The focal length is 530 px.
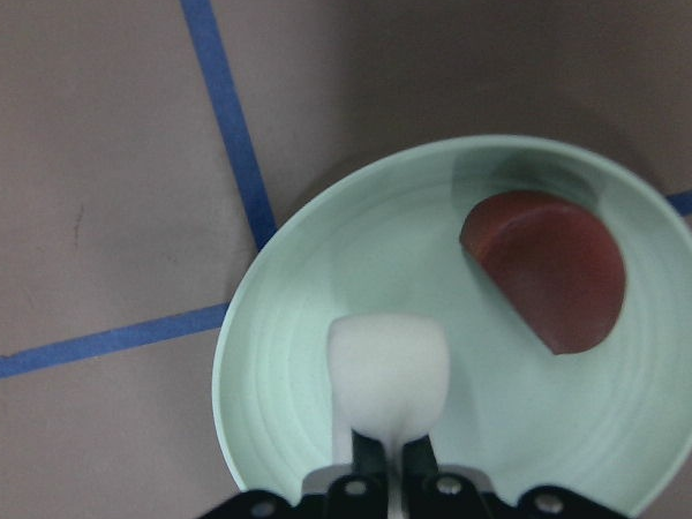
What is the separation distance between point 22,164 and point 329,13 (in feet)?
0.41

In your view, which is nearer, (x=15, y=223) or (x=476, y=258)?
(x=476, y=258)

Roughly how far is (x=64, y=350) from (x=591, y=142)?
229 millimetres

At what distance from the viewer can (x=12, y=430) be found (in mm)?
233

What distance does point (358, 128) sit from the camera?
20.1cm

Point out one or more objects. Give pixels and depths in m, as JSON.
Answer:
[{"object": "white bun", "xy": [388, 362], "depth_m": 0.155}]

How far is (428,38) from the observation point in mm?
192

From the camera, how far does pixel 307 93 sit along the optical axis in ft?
0.64

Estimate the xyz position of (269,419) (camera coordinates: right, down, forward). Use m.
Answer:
(-0.032, 0.066, 0.222)

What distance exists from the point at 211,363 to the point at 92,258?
0.06 m

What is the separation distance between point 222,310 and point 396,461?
0.11 metres

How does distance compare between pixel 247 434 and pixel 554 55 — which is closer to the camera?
pixel 554 55

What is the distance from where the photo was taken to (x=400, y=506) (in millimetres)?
130

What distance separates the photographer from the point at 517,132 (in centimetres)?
20.4

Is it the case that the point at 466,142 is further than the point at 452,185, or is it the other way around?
the point at 452,185

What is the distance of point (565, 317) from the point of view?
18.5 centimetres

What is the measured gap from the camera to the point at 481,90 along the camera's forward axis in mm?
198

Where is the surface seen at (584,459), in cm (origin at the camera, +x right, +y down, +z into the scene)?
(10.7, 9.0, 24.2)
